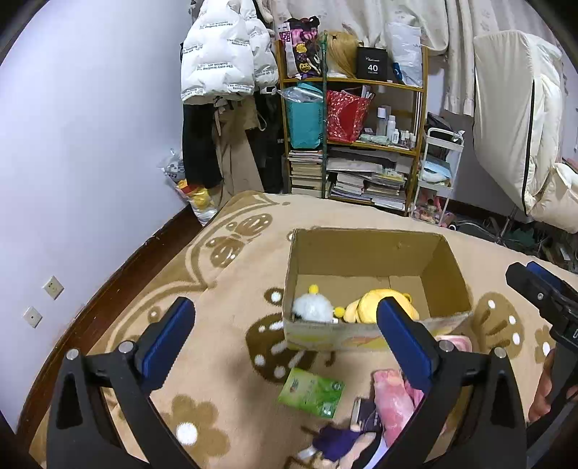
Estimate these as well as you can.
Looking at this photo, what's the depth of the spot at <300, 97>?

~874 millimetres.

Taking depth into account, what's the distance between the spot at <95, 201> and the spot at <277, 138>?

~1012 millimetres.

The spot at <248, 174> is how far from the camera?

~1160 millimetres.

distance from camera to the spot at <277, 138>?

~1158 millimetres.

